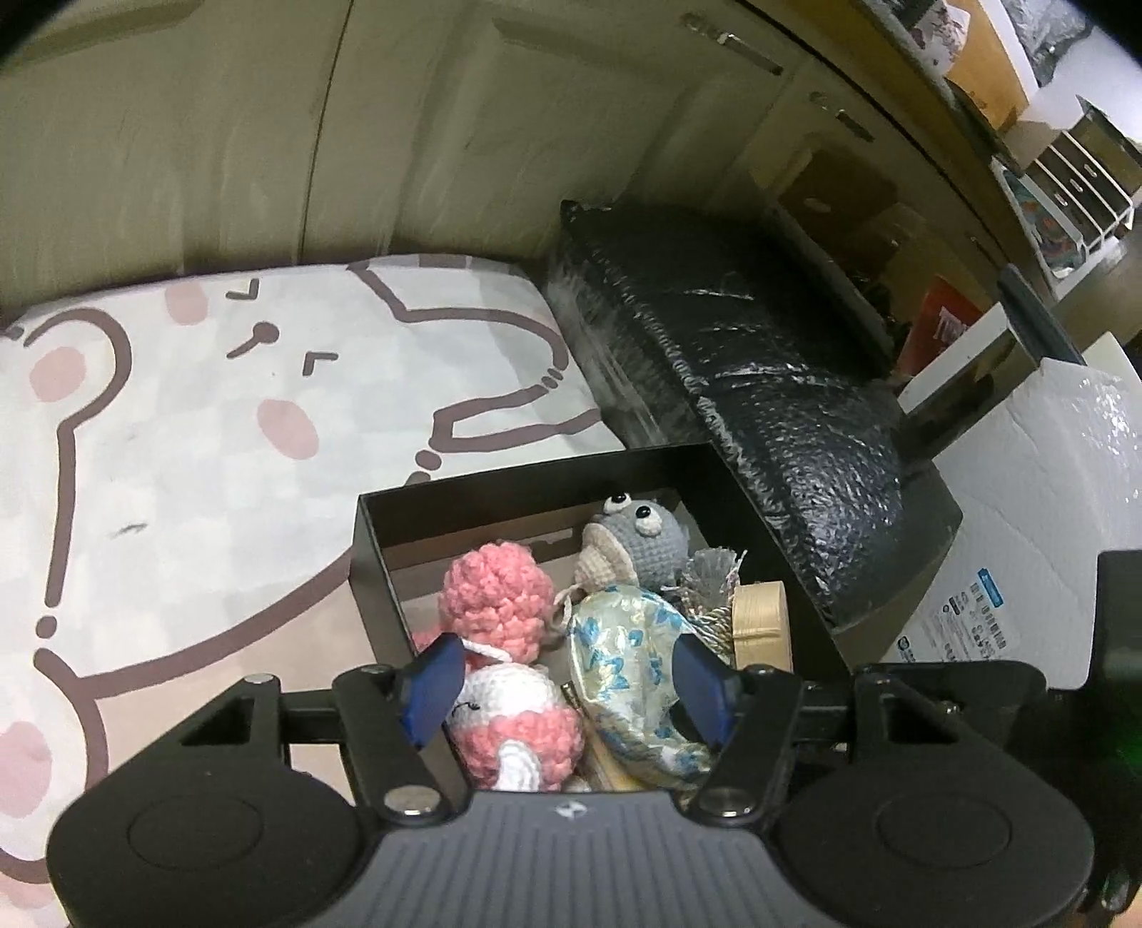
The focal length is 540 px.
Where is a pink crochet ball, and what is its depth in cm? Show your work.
Position in the image: (497, 597)
Opposite edges: (445, 578), (551, 614)
Size in pixels = √((551 - 445)² + (614 - 578)²) = 112 px
Actual size ≈ 4.6 cm
Depth = focal length · actual size / size in pixels = 540 · 4.6 / 112 = 22.2 cm
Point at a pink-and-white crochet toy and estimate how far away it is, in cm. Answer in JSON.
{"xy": [513, 726], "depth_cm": 17.2}
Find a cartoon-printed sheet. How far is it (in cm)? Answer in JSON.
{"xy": [196, 433], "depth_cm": 23.4}
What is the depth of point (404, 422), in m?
0.295
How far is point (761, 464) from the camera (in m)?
0.293
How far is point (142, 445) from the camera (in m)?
0.216
